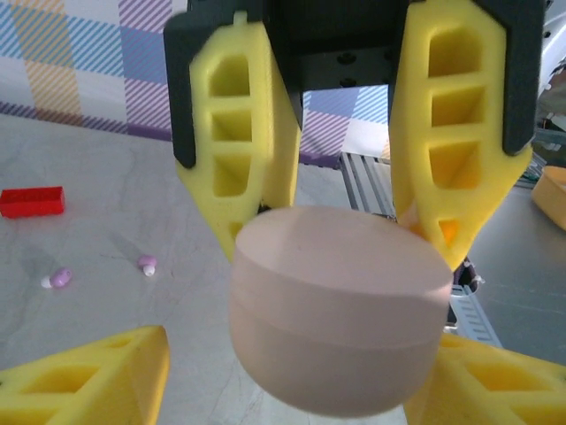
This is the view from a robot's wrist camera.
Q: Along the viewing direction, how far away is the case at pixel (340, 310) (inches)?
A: 1.9 inches from the camera.
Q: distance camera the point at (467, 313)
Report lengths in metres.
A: Somewhere near 0.435 metres.
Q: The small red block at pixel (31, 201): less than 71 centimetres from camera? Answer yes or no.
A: yes
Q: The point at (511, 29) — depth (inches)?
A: 2.7 inches, roughly.
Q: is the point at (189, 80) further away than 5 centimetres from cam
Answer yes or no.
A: yes
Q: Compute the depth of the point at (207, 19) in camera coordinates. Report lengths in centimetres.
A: Around 8.3 centimetres.
